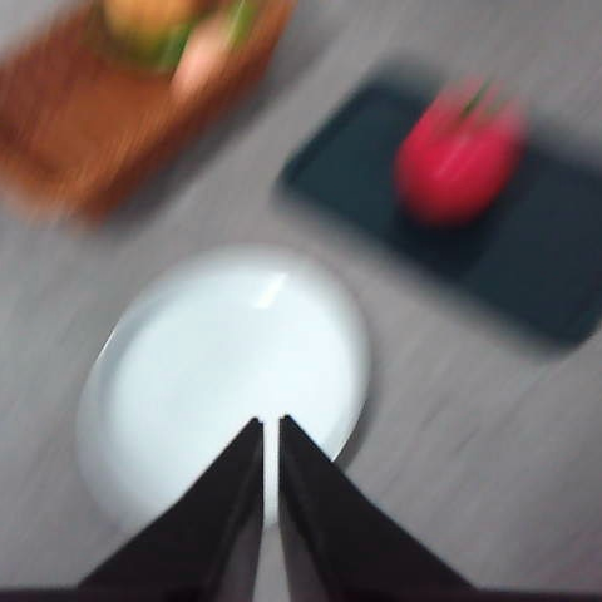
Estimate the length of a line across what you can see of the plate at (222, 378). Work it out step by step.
Real size ≈ 19.4 cm
Edge pixels: (83, 393), (367, 380)
Size in pixels = √((367 - 83)² + (393 - 380)²) = 284 px
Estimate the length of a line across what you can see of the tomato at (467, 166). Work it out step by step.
Real size ≈ 7.6 cm
Edge pixels: (413, 127), (500, 190)
Size in pixels = √((500 - 413)² + (190 - 127)²) = 107 px
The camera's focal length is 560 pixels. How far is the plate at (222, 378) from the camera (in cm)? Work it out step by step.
Depth = focal length × real size / size in pixels = 560 × 19.4 / 284 = 38.3 cm
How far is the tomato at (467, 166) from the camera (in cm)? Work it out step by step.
Depth = focal length × real size / size in pixels = 560 × 7.6 / 107 = 39.8 cm
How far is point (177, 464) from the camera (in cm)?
36.8
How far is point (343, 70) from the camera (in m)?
0.551
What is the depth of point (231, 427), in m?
0.377
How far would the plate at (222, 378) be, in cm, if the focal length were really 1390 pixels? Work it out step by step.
Depth = focal length × real size / size in pixels = 1390 × 19.4 / 284 = 95.0 cm
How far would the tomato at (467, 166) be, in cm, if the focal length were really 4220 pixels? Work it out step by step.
Depth = focal length × real size / size in pixels = 4220 × 7.6 / 107 = 299.7 cm
